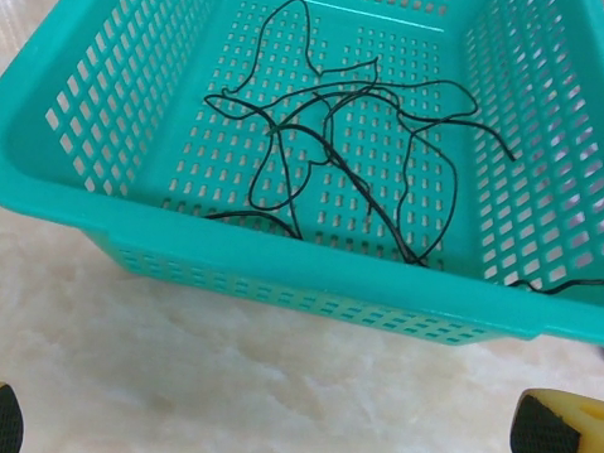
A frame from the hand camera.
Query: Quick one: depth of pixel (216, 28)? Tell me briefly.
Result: Roughly 37.5 centimetres from the viewpoint.
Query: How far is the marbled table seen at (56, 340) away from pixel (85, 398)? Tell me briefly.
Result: Estimated: 3.3 centimetres.
